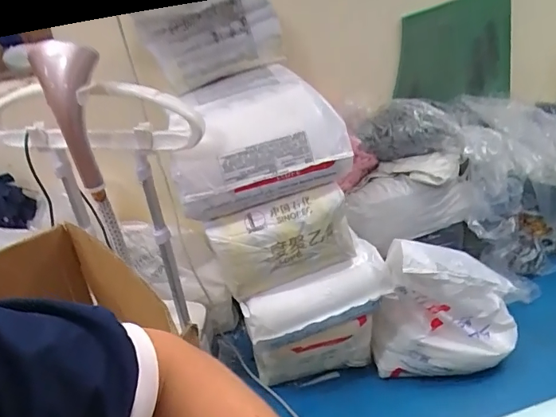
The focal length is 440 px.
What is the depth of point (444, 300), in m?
1.128
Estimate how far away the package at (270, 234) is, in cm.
102.6
